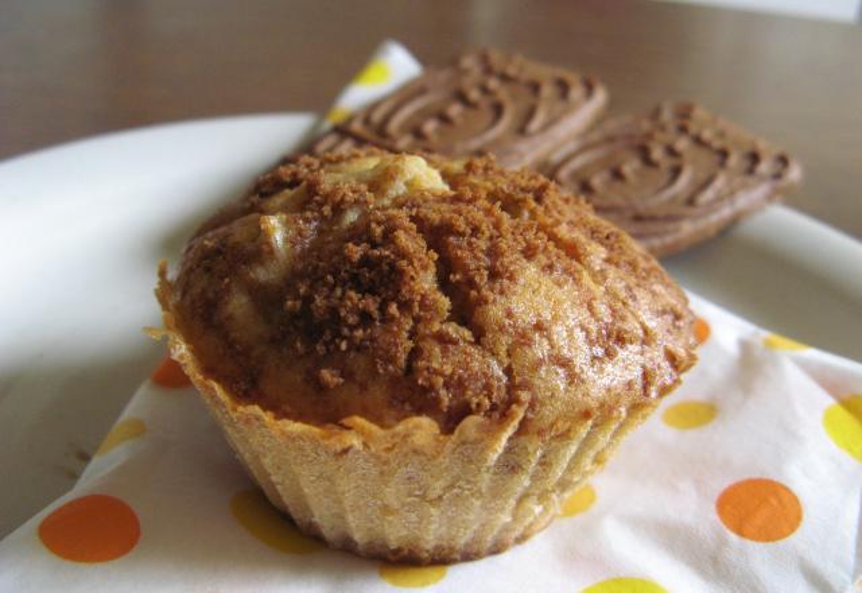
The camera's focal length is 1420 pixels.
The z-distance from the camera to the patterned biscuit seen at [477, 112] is 0.288m.
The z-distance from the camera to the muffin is 0.173m.
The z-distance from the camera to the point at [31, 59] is 0.349m.
